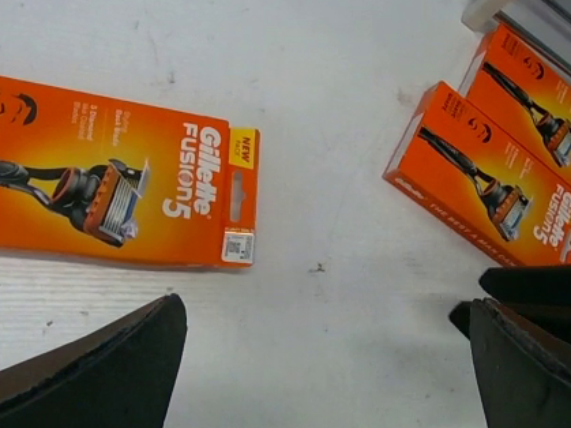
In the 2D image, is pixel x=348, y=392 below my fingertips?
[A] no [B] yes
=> [B]
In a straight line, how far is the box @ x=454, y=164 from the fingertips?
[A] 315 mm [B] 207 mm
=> [A]
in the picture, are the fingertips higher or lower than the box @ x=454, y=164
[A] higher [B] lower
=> [B]
